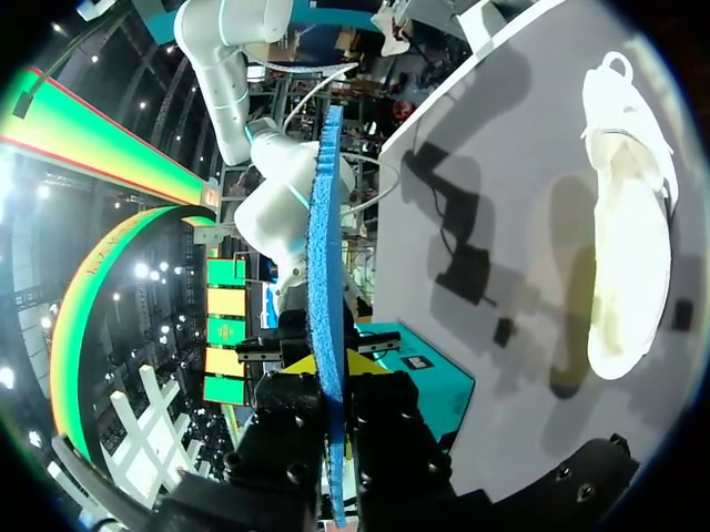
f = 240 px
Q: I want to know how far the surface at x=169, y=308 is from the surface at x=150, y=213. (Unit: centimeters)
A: 256 cm
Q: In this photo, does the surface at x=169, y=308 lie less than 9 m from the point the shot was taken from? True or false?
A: true
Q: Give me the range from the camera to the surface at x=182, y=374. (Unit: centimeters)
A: 496 cm
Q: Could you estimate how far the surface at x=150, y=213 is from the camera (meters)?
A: 3.67 m
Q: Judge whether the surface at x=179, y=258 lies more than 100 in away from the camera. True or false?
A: true
